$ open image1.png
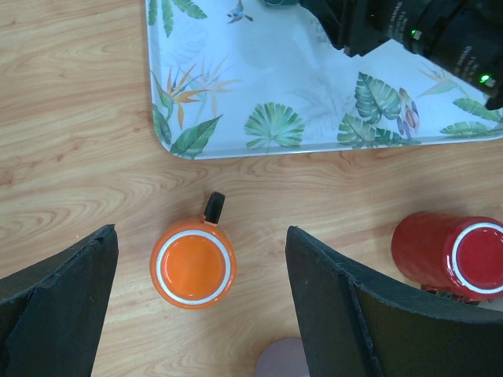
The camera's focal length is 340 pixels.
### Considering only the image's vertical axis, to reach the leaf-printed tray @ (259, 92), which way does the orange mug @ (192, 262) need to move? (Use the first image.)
up

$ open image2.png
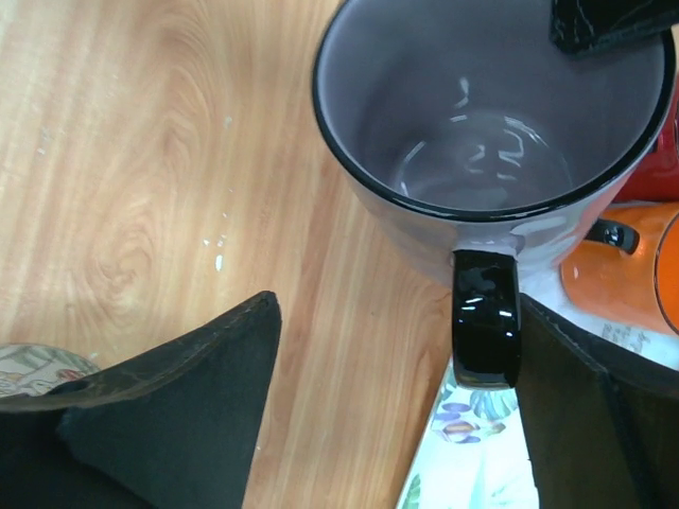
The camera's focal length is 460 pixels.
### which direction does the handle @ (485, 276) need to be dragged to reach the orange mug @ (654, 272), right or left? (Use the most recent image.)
right

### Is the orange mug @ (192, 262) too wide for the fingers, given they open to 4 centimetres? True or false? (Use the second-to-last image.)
true

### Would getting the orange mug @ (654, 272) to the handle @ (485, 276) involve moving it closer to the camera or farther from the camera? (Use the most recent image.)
closer

